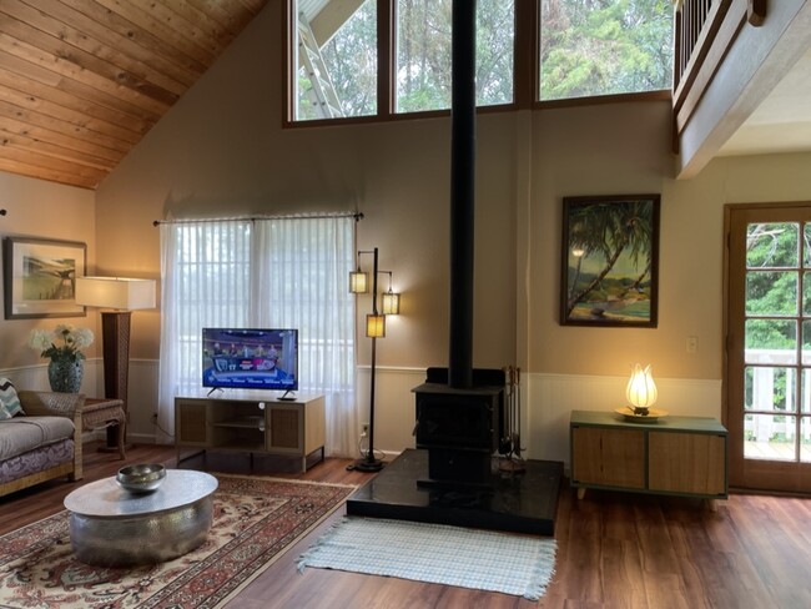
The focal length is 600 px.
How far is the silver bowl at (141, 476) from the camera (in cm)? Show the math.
Endpoints: (116, 479), (166, 474)
True span ≈ 26.7 cm
Apparent span = √((166 - 116)² + (479 - 474)²) = 50 px
Depth = focal length × true span / apparent span = 600 × 26.7 / 50 = 320.4 cm
